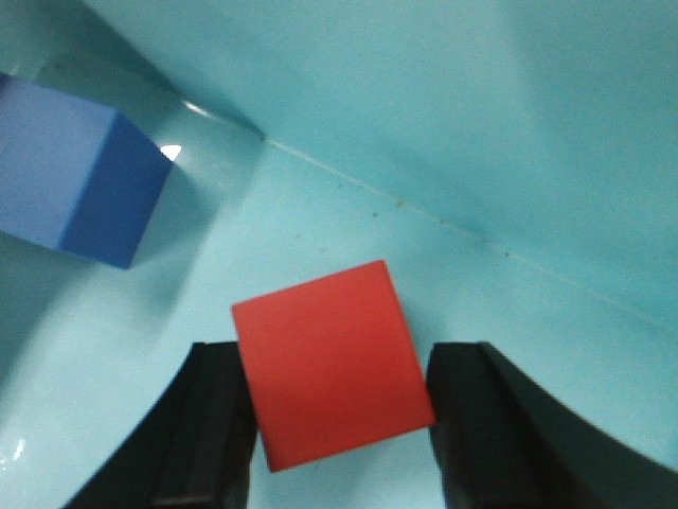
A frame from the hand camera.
The range from the camera to the surface at column 126, row 330 is 0.163 meters.
The surface at column 186, row 418 lies at roughly 0.088 meters from the camera.
In camera coordinates, the surface at column 655, row 352 has a depth of 0.157 meters.
The surface at column 504, row 427 has a depth from the camera of 0.087 meters.
From the lens, the surface at column 575, row 145 is about 0.100 meters away.
